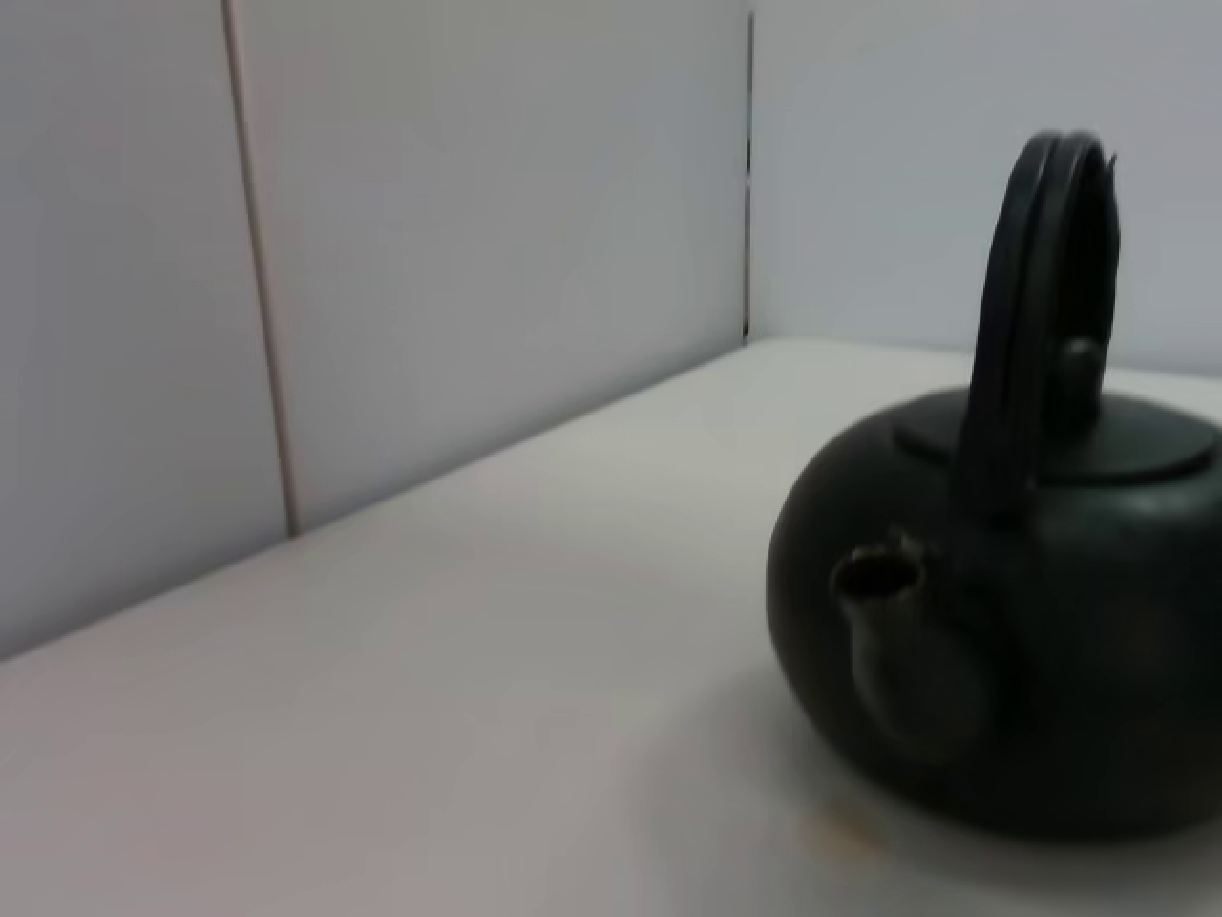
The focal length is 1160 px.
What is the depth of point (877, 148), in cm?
71.3
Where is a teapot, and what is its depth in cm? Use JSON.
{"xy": [995, 554], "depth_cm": 24.3}
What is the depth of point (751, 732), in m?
0.32
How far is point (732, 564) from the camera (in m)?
0.43
